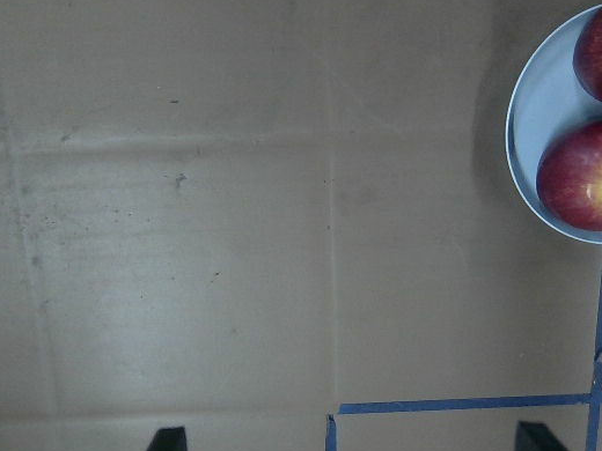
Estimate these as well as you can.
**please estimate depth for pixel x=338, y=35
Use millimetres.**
414 millimetres.

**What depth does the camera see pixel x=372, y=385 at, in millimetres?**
466 millimetres.

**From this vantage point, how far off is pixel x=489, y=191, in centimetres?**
43.7 centimetres.

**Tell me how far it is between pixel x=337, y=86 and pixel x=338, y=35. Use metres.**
0.037 metres.

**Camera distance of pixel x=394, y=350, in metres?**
0.460 metres.

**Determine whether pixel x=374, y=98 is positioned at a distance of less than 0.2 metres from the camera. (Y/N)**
N.

